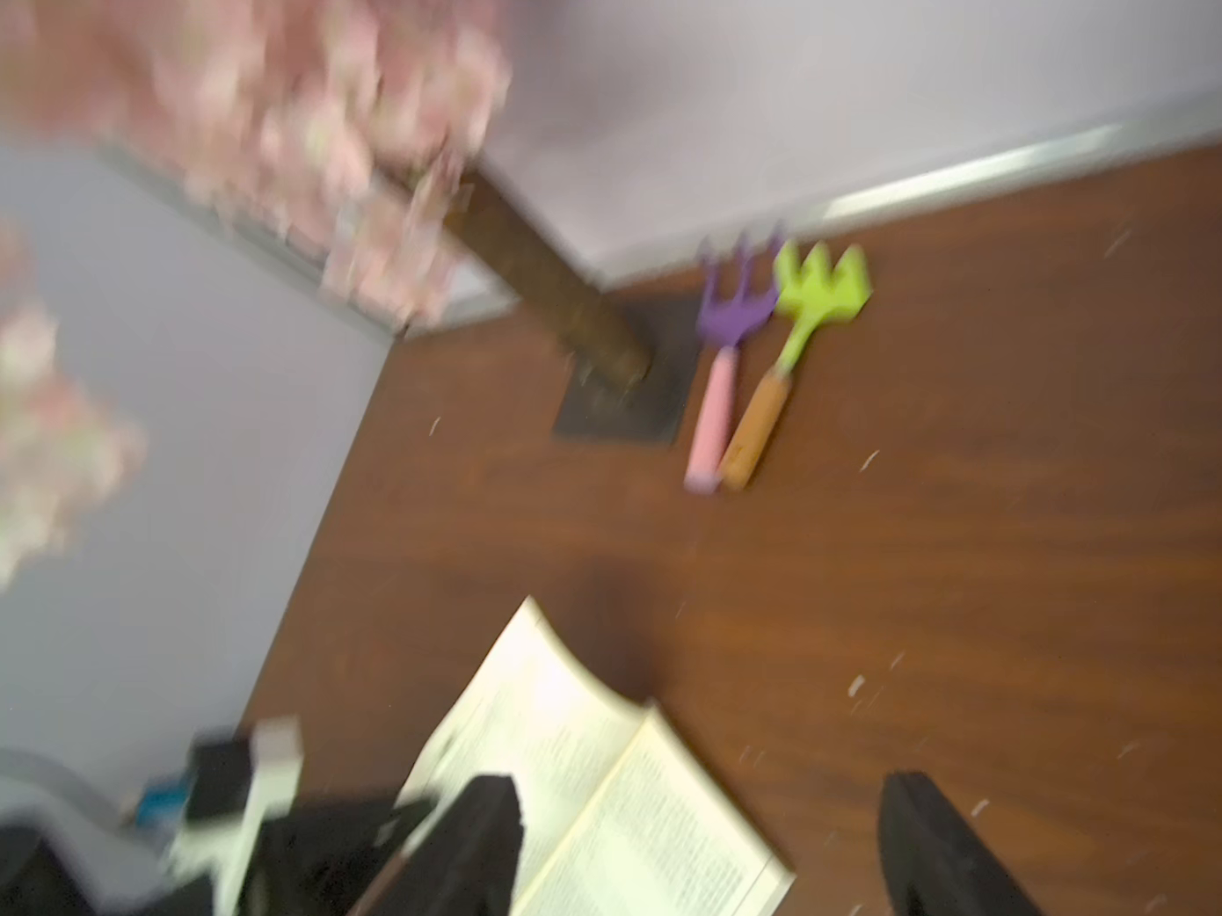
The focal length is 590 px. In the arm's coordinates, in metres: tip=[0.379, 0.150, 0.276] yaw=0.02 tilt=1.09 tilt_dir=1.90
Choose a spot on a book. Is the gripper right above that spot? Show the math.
Book: at (651, 883)
Spot straight below the gripper: (951, 826)
Gap right in the image ~ -0.174 m
Gap up in the image ~ -0.029 m
Image right, in the arm's axes = (cos(yaw), sin(yaw)) = (cos(0.02), sin(0.02)) = (1.000, 0.020)
Image up, in the arm's axes = (-sin(yaw), cos(yaw)) = (-0.020, 1.000)
Move = gap right * image right + gap up * image up = -0.174 * (1.000, 0.020) + (-0.029) * (-0.020, 1.000) = (-0.173, -0.032) m
Target = tip + move = (0.379, 0.150) + (-0.173, -0.032) = (0.206, 0.118) m
Distance to move = sqrt((-0.173)**2 + (-0.032)**2) = 0.176 m
Lined up (within 0.02 m)? 0.176 >= 0.02, so no
